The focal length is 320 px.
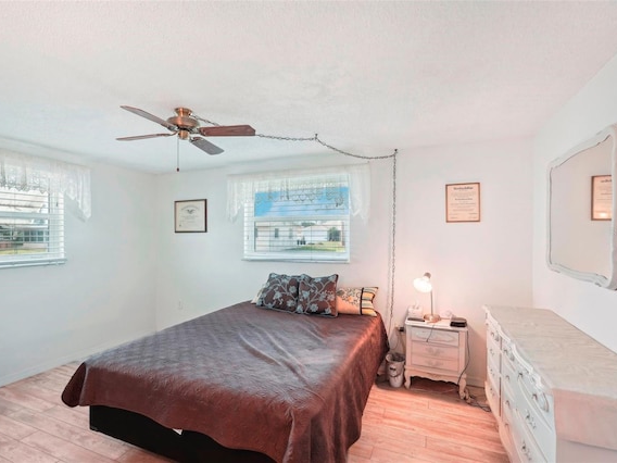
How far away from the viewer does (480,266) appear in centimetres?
304

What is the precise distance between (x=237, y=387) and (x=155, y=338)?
42.0 inches

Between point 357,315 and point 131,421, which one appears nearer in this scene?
point 131,421

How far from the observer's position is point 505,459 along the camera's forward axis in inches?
79.4

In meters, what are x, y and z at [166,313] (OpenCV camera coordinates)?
(-2.02, 1.17, 4.48)

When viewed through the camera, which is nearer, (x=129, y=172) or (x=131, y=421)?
(x=131, y=421)

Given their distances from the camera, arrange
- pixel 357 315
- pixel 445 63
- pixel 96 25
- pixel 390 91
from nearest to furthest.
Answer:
pixel 96 25
pixel 445 63
pixel 390 91
pixel 357 315

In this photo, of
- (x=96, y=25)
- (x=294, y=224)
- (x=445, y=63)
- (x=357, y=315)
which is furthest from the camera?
(x=294, y=224)

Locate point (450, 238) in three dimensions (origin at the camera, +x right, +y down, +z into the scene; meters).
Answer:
(1.38, 0.07, 3.13)

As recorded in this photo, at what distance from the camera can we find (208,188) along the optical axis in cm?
424

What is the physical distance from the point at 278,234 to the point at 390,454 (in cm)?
247

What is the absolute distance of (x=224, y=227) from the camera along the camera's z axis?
414 cm

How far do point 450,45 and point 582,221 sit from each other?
1.28 metres

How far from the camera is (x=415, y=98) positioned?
82.3 inches

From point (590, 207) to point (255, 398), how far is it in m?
2.07

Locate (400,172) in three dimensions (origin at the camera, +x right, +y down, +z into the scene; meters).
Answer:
(0.95, -0.61, 3.32)

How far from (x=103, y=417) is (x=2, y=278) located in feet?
6.29

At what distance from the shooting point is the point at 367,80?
1.85m

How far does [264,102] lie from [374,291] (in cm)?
208

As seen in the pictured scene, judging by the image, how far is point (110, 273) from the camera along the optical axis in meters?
3.91

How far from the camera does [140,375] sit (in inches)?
73.2

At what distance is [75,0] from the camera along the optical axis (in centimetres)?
120

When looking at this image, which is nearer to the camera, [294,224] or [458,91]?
[458,91]
